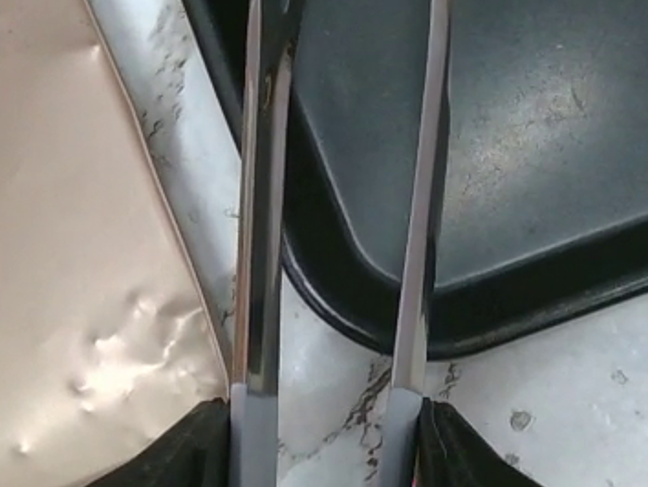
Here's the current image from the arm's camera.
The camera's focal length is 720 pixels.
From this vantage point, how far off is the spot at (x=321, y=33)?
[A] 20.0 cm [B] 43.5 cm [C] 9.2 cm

A

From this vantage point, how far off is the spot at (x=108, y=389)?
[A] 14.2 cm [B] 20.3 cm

B

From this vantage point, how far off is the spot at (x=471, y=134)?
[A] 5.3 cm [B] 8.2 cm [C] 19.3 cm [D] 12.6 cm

C

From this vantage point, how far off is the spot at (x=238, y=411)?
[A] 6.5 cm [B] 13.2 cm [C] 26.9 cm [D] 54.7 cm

B

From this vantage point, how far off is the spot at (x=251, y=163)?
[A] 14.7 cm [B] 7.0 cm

A

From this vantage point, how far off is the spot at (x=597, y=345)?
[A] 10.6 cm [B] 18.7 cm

B

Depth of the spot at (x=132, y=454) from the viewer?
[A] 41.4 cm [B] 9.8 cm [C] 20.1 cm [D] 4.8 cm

C

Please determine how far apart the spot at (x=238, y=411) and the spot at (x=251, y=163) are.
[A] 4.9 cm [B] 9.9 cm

A

